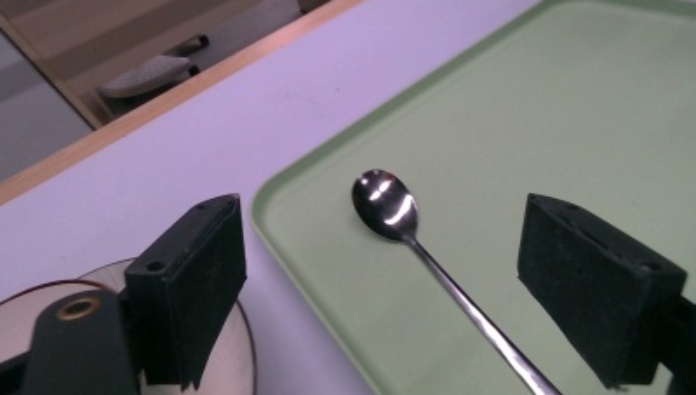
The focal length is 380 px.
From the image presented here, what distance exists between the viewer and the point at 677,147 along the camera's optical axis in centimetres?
22.6

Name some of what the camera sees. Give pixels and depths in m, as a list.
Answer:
- spoon (427, 254): 0.216 m

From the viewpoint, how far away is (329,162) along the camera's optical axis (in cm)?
28.6

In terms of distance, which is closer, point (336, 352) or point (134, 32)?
point (336, 352)

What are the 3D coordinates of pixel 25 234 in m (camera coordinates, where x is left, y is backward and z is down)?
(0.274, -0.315, 0.031)

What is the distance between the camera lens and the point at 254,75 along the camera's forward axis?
1.333 feet

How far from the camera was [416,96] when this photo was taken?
31.2cm

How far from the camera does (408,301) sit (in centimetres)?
20.1

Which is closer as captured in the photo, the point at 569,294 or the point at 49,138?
the point at 569,294

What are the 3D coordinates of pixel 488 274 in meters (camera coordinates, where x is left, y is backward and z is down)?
(-0.074, -0.202, 0.041)

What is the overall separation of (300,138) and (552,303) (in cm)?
25.8

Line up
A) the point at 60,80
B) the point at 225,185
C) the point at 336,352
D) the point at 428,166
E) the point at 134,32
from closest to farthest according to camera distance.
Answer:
the point at 336,352
the point at 428,166
the point at 225,185
the point at 60,80
the point at 134,32

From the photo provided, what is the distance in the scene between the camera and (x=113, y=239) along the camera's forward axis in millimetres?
287

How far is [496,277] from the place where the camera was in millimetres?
199

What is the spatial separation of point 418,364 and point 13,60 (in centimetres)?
137.2

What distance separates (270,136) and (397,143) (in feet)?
0.376

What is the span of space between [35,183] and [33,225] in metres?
0.111

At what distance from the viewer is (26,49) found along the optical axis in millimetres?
1054
